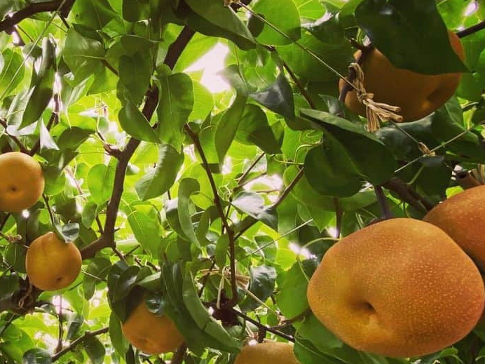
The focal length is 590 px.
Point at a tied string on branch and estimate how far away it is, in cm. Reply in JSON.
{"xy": [368, 102], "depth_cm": 41.0}
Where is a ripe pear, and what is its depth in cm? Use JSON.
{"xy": [397, 290], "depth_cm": 38.3}
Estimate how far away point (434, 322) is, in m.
0.38
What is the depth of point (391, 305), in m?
0.39
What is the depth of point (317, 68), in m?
0.52
